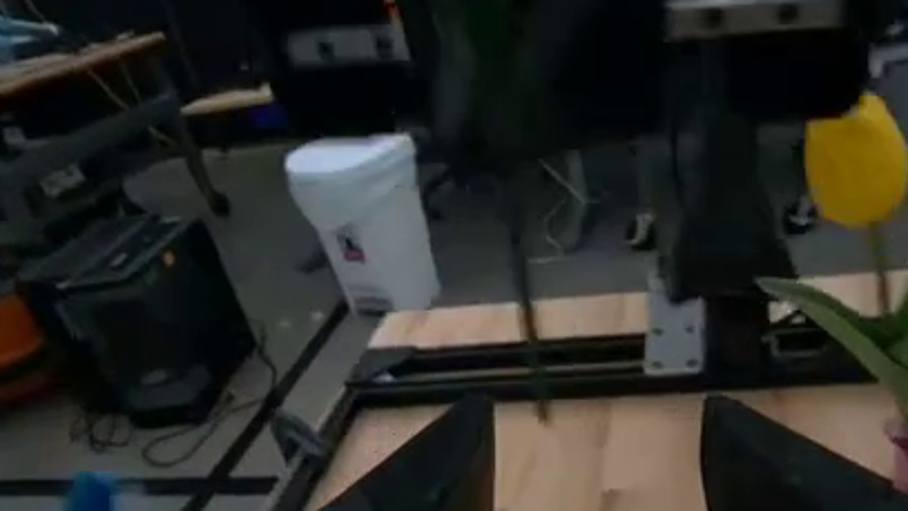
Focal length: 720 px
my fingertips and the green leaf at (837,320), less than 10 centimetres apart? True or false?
False.

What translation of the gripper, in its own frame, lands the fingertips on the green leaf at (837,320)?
Right: 11.4 centimetres, then down: 5.3 centimetres, then forward: 18.7 centimetres.

